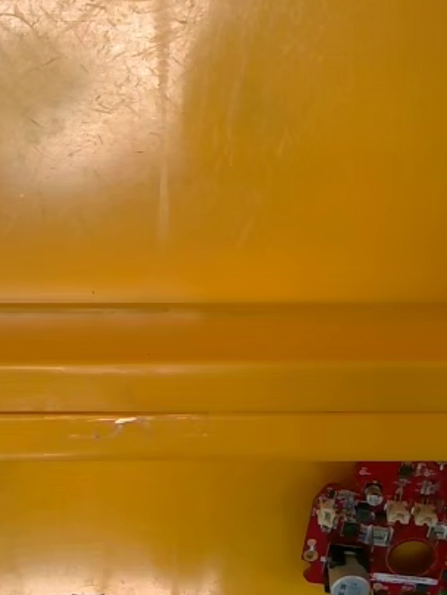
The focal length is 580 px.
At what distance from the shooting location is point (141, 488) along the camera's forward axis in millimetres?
237

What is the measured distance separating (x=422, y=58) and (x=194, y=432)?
15.2 cm

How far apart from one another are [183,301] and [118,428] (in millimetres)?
69

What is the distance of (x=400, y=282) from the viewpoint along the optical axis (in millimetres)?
219

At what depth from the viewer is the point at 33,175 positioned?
0.218m

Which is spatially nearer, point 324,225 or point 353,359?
point 353,359

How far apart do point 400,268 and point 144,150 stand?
0.105m

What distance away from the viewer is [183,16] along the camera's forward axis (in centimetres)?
20.7

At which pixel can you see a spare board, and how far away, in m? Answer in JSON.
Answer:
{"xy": [418, 544], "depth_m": 0.232}

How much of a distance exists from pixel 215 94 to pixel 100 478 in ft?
0.515

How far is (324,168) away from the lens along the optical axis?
214 millimetres

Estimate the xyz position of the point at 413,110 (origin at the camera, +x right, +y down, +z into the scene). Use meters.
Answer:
(0.068, -0.067, 0.209)

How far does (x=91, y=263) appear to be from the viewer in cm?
22.3

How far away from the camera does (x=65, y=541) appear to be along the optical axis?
242mm

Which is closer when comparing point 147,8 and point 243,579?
point 147,8

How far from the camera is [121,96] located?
21.3 cm

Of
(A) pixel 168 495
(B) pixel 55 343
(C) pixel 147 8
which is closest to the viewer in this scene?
(B) pixel 55 343

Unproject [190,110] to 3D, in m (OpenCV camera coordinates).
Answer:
(-0.012, -0.067, 0.213)
